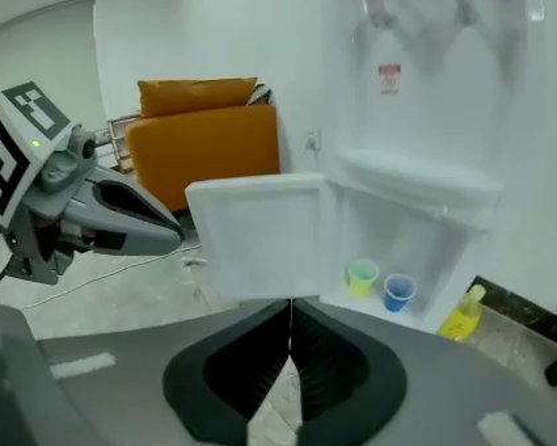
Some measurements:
At what distance from the camera does pixel (414, 76) appear? Roughly is fine. Answer in a sentence.
I'd estimate 19 cm.
how far between pixel (214, 171) and the open dispenser cabinet at (435, 249)
Roughly is fine. Answer in a sentence. If something is missing from the image, reply "skip".
I'd say 85 cm.
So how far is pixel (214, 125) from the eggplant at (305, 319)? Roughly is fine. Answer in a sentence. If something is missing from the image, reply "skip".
skip
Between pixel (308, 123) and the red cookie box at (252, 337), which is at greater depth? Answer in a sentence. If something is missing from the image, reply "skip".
skip
